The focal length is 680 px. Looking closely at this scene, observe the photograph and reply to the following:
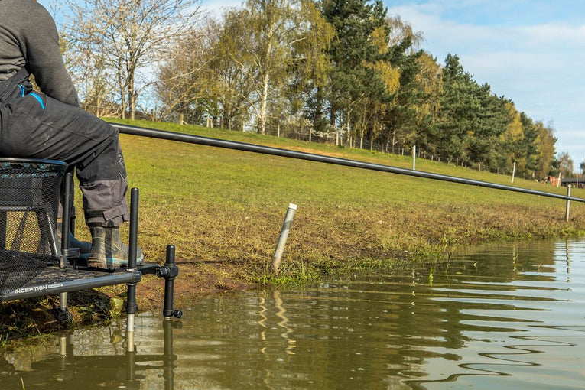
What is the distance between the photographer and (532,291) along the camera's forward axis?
7.66m

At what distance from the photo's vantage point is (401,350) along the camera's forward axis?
15.0 feet

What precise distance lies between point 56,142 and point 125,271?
2.88 ft

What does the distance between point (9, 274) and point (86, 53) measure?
96.4 feet

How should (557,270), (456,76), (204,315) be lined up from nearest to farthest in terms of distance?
1. (204,315)
2. (557,270)
3. (456,76)

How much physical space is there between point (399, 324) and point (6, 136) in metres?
3.33

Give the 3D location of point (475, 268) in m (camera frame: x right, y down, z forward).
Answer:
(2.55, 1.03, 9.73)

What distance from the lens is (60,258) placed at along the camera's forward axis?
3758 mm

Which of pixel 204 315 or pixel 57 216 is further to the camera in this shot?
pixel 204 315

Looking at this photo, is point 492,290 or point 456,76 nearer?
point 492,290

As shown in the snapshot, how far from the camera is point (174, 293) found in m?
6.32

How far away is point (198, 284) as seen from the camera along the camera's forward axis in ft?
22.1

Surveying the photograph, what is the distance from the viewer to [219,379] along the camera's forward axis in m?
3.72

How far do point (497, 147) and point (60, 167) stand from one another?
71075mm

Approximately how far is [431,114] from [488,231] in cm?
5165

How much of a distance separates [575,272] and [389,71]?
46.3m

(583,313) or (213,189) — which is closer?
(583,313)

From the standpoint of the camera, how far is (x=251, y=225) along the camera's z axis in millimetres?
10903

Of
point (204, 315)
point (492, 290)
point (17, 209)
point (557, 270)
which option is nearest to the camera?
point (17, 209)

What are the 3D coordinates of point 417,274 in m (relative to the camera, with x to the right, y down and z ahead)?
(1.57, 1.00, 8.77)

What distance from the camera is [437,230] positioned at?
1418 cm

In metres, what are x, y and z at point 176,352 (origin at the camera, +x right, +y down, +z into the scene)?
(-0.74, 0.99, 4.27)

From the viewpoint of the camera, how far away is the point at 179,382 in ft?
11.9
